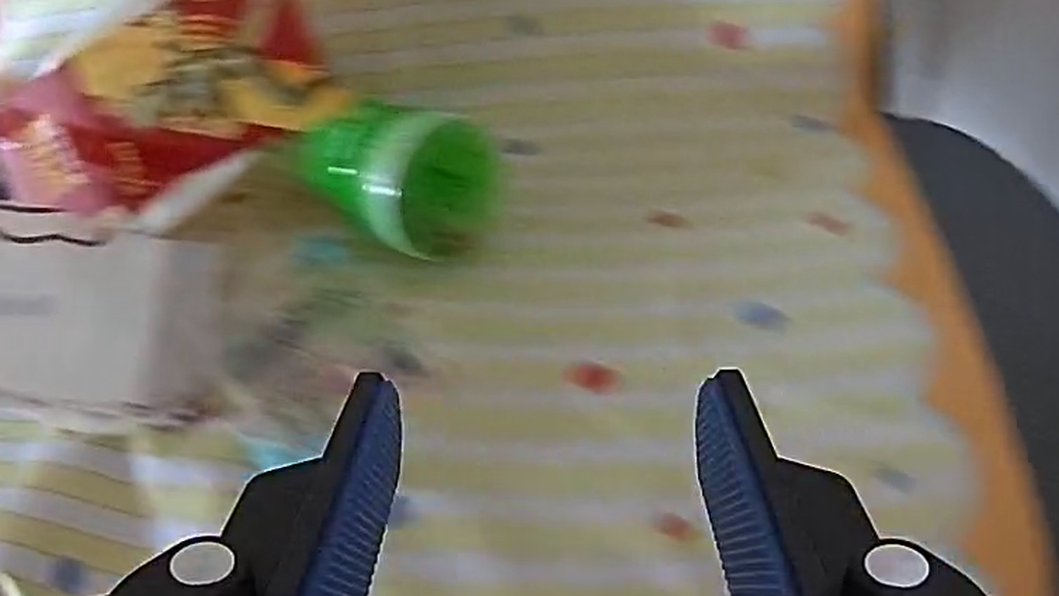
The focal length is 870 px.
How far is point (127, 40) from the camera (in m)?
0.39
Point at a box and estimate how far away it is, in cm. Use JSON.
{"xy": [156, 99], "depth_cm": 39.9}
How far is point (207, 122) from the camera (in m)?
0.41
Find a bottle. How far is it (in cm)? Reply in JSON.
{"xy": [402, 176], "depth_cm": 37.1}
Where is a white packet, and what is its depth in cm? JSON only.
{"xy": [58, 338], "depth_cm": 34.5}
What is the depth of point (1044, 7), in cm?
69.0
